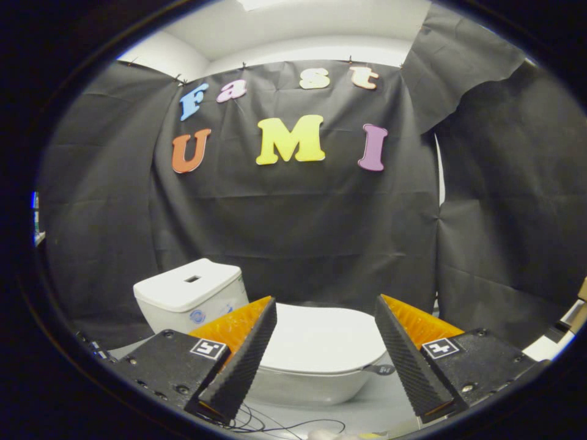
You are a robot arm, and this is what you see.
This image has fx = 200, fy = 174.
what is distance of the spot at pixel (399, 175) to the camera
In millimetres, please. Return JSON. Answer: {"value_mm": 935}
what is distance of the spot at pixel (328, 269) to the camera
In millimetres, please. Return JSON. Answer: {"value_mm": 1107}
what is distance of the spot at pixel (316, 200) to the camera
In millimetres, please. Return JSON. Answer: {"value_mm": 1063}
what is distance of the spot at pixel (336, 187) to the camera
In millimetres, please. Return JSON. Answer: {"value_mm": 1029}
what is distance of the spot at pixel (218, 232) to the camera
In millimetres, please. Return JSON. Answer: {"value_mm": 1194}
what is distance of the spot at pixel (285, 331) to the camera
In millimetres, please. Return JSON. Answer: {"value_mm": 494}
